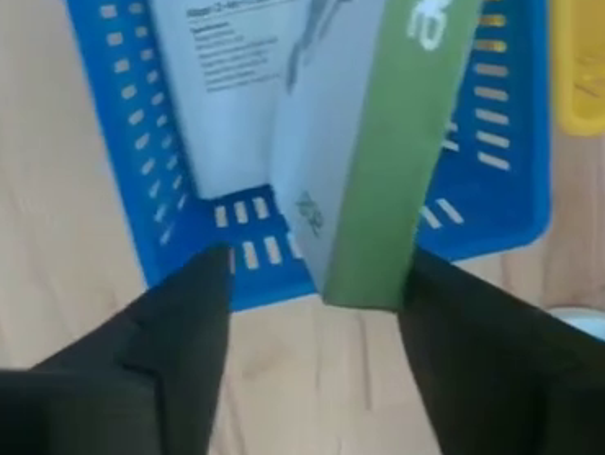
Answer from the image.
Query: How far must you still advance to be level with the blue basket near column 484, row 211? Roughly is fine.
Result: 2 in in the pointing direction.
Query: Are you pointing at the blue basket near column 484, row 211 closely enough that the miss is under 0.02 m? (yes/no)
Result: No
